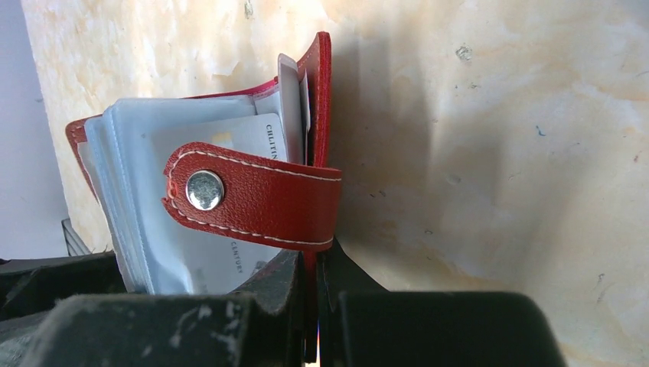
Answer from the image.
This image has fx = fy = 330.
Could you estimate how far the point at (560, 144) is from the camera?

8.7cm

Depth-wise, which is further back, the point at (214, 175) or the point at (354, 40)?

the point at (354, 40)

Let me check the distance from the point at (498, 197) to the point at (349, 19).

8.0cm

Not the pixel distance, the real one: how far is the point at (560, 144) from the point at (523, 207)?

2.0cm

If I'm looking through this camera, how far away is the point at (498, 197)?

10.0cm

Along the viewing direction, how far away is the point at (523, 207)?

9.6cm

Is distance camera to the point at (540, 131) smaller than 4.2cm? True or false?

false

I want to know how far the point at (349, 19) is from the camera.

11.9cm

